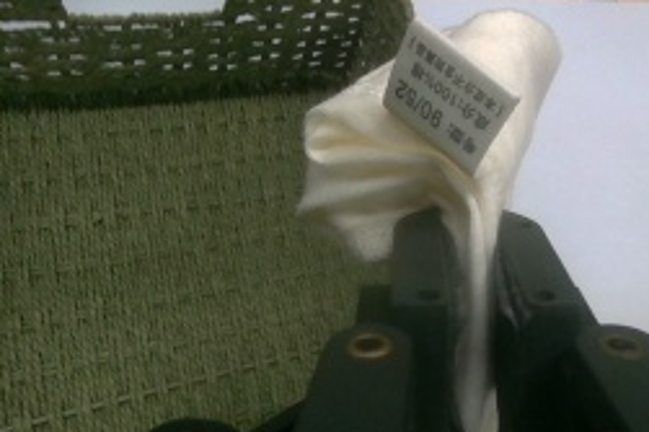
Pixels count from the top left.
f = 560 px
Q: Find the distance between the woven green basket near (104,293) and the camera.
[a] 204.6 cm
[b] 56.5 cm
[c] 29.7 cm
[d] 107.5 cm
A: c
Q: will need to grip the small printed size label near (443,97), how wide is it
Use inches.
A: 0.6 in
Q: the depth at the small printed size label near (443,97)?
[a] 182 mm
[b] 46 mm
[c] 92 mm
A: c
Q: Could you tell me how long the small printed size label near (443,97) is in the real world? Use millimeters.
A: 21 mm
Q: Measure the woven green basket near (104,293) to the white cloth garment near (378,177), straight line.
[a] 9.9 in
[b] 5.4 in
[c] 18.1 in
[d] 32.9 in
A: a
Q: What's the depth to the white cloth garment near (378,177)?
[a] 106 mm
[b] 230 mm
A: a
